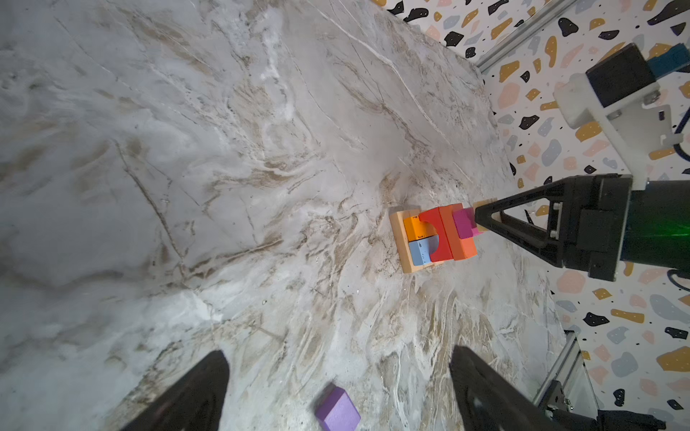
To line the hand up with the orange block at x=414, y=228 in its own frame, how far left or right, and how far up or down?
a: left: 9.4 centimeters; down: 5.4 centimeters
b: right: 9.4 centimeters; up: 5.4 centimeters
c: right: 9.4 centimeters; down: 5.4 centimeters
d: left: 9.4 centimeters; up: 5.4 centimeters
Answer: c: right: 9.4 centimeters; down: 5.4 centimeters
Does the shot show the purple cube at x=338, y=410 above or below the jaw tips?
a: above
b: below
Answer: b: below
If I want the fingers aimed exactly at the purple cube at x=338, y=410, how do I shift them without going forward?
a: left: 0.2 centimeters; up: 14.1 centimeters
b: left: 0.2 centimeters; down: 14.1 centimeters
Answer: b: left: 0.2 centimeters; down: 14.1 centimeters
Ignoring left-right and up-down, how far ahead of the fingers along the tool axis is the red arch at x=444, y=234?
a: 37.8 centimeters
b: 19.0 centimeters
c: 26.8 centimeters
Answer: b: 19.0 centimeters
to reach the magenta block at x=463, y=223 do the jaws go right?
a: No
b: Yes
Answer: b: Yes
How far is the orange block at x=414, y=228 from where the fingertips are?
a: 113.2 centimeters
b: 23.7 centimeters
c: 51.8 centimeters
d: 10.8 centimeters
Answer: b: 23.7 centimeters
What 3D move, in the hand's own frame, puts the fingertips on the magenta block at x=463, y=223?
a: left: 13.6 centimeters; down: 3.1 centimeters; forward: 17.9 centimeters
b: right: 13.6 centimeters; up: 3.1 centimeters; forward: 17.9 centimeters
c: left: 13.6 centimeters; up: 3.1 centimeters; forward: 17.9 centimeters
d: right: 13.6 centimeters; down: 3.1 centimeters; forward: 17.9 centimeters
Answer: d: right: 13.6 centimeters; down: 3.1 centimeters; forward: 17.9 centimeters
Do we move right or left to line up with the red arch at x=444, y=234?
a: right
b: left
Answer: a: right
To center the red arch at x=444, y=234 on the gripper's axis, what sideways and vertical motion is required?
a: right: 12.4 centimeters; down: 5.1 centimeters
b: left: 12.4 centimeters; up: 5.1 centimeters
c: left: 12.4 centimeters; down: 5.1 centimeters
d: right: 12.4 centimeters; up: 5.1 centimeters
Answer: a: right: 12.4 centimeters; down: 5.1 centimeters
